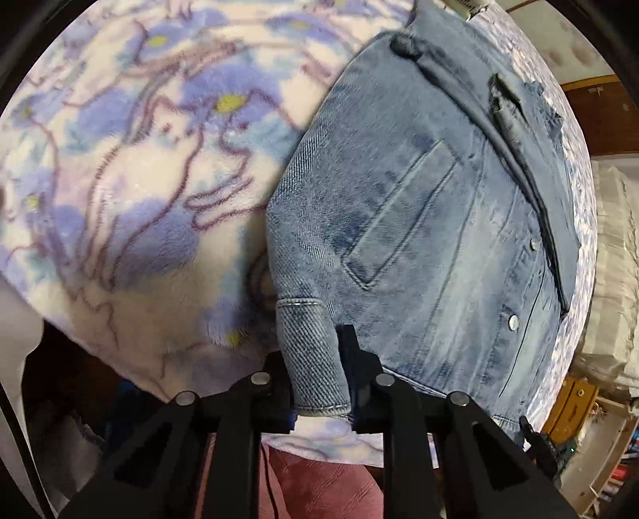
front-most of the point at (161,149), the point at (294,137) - the point at (161,149)
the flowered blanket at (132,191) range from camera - 90 mm
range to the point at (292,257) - 110 mm
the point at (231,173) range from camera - 106 mm
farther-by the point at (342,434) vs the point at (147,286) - 57 mm
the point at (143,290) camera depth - 97 mm
